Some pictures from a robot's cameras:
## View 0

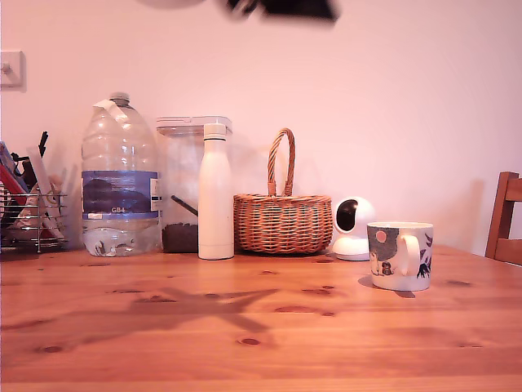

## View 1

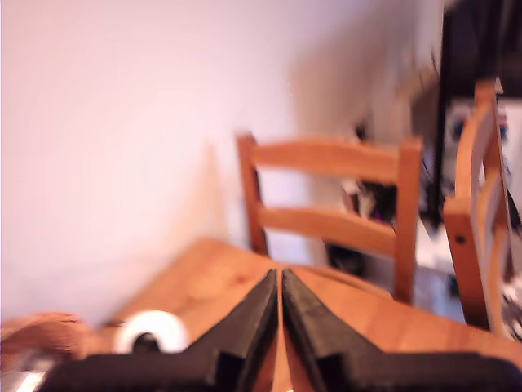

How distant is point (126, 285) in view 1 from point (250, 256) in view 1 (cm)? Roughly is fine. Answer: 21
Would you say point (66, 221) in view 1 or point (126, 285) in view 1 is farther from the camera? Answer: point (126, 285) in view 1
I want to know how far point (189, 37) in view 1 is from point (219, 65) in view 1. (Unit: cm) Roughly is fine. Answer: 8
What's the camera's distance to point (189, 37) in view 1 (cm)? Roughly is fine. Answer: 61
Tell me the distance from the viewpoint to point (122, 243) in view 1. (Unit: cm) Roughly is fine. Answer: 59
